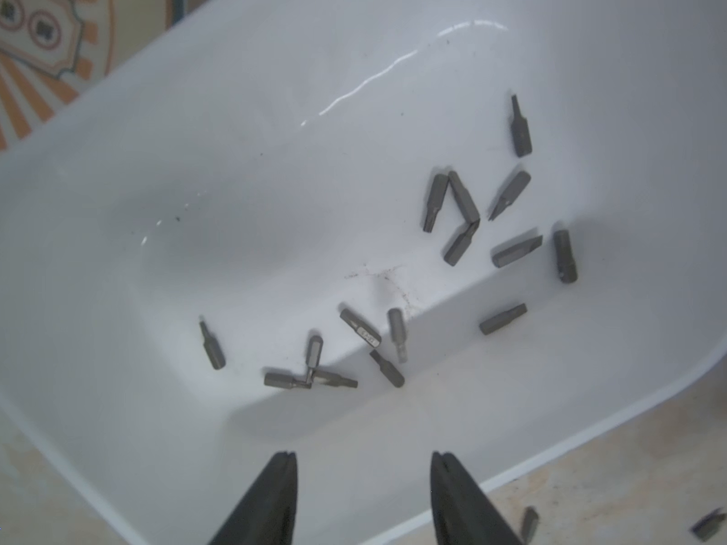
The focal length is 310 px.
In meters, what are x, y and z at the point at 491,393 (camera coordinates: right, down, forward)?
(0.060, 0.054, 0.146)

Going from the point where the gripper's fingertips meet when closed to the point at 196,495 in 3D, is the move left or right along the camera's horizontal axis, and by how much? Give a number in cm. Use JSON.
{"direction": "left", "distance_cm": 7.0}

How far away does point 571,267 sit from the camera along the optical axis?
0.157 meters

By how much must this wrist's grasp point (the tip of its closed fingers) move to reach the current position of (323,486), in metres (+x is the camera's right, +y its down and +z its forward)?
(-0.016, 0.044, 0.051)

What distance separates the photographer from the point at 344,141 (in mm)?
139

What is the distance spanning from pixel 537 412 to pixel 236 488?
0.472 feet

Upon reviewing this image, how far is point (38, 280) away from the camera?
101mm

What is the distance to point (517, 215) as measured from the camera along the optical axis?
153mm

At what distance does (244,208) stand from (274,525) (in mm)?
116

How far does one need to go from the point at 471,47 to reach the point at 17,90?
192mm

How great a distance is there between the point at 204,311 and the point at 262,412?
0.201 feet

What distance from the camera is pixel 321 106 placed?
0.435 feet

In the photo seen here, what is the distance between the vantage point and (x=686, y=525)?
210mm

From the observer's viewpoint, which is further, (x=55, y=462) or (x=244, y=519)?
(x=55, y=462)

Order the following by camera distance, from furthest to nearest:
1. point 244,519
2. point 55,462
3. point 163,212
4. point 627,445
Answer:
point 627,445, point 163,212, point 55,462, point 244,519

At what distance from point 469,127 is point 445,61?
1.08 inches

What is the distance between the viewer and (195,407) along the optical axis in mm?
160

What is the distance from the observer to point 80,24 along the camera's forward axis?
0.395ft

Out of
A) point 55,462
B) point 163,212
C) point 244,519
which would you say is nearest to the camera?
point 244,519

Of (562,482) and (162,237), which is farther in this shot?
(562,482)

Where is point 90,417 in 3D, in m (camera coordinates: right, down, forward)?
(-0.101, 0.050, 0.107)

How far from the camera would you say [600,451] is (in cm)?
19.0

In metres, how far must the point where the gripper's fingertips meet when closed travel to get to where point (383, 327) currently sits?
0.073

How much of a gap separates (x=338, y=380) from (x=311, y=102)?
12.6cm

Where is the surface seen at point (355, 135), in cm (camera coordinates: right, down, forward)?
(-0.4, -5.7, 13.9)

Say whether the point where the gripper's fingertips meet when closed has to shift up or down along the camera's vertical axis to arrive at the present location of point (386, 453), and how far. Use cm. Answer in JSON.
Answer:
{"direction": "down", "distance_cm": 2.9}
